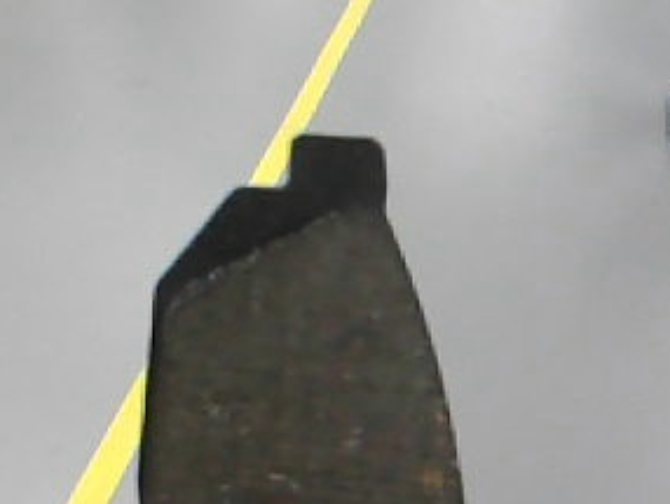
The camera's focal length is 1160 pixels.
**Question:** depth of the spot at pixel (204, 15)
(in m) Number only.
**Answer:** 3.10

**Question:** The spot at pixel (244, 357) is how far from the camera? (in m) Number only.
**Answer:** 0.13

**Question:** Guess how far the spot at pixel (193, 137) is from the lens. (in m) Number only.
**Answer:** 2.50

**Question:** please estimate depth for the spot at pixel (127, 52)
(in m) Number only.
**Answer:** 2.88

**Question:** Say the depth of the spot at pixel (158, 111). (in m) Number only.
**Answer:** 2.60

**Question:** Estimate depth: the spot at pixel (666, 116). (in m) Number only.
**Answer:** 2.61

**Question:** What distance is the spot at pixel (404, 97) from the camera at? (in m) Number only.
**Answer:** 2.68

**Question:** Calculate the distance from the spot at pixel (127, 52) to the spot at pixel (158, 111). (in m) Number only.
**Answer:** 0.35

